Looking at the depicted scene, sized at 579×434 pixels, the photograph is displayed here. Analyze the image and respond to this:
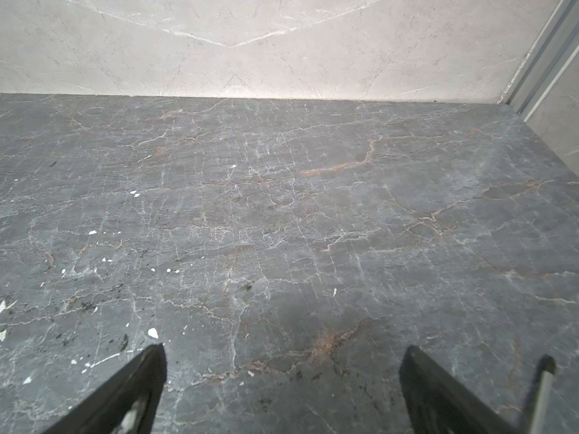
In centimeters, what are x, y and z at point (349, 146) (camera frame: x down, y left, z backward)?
(-8.3, -7.5, -30.6)

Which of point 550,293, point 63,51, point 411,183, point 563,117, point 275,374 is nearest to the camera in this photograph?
point 275,374

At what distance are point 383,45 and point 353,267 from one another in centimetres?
32.9

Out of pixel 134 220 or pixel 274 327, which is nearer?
pixel 274 327

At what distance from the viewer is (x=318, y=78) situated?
39.4 cm

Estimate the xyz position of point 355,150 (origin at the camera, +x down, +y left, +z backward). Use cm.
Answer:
(-7.6, -8.0, -30.1)

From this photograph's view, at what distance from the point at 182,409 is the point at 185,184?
0.636 ft

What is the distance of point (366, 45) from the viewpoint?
36.0cm

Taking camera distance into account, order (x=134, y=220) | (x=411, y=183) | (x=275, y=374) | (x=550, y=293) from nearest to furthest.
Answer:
1. (x=275, y=374)
2. (x=550, y=293)
3. (x=134, y=220)
4. (x=411, y=183)

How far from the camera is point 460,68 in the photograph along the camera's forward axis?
374 mm

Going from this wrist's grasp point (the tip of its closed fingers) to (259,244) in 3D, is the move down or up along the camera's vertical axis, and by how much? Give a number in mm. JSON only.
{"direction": "up", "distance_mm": 27}

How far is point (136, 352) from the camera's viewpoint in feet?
0.54

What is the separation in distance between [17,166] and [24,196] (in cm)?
6.6

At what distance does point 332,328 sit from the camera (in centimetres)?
17.2

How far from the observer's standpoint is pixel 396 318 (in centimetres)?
17.6

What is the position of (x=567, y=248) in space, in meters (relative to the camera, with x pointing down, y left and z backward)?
(0.025, -0.236, -0.212)

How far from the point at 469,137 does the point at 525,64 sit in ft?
0.55

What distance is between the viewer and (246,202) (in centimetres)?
24.8

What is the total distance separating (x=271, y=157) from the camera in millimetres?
294

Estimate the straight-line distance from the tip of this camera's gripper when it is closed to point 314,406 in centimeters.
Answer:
7.7

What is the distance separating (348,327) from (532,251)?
175 mm

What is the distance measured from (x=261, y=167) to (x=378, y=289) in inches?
6.82

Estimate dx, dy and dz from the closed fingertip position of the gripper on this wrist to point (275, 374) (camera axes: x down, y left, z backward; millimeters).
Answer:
(44, 6, -61)

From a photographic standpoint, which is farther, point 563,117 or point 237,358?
point 563,117

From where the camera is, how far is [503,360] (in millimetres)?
159

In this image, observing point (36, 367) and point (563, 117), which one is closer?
point (36, 367)

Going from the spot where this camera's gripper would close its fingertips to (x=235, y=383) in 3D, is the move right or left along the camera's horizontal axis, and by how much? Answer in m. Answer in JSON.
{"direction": "left", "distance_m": 0.031}
